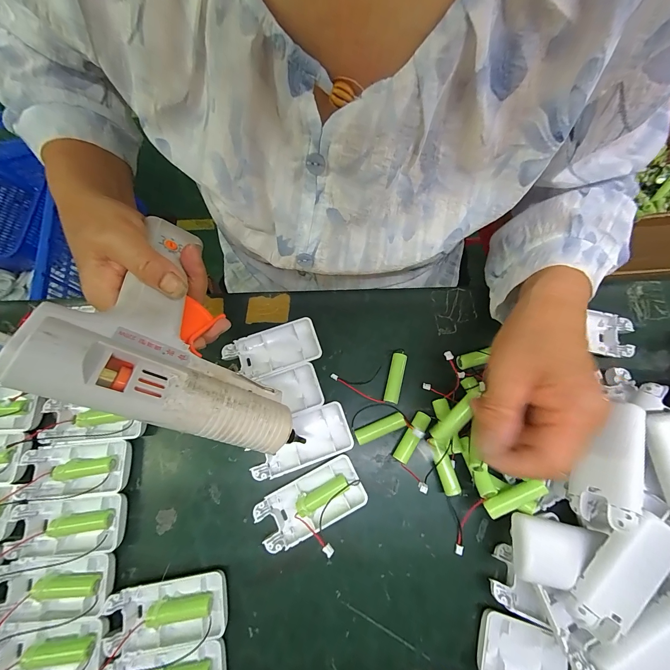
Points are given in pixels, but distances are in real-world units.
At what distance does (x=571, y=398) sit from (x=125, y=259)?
29.3 centimetres

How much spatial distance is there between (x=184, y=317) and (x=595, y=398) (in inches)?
10.94

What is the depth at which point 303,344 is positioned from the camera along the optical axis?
12.41 inches

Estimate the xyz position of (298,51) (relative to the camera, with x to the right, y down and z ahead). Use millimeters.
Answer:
(-19, -149, 159)

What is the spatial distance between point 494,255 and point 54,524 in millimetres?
471

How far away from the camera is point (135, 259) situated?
0.20 meters

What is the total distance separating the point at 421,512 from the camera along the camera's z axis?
0.896 ft

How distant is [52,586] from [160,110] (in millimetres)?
371

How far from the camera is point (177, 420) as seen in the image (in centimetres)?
19.0

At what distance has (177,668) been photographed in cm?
23.3

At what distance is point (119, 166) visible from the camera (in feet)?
0.89

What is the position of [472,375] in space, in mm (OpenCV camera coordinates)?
(135, 40, 297)

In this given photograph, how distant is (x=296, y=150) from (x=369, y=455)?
257mm

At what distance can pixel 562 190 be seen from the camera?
0.844ft

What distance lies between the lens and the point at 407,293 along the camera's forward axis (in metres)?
0.34

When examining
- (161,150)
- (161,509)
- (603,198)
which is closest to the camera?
(161,150)

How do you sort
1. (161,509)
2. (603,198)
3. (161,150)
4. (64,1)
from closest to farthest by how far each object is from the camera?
1. (64,1)
2. (161,150)
3. (603,198)
4. (161,509)

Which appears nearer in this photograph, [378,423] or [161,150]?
[161,150]

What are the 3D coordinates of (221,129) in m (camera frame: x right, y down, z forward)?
(-0.067, -0.120, 0.177)

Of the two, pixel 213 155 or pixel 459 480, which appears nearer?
pixel 213 155

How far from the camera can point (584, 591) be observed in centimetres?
21.6

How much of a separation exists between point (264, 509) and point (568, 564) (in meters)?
0.24

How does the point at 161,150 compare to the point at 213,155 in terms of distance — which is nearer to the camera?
the point at 213,155
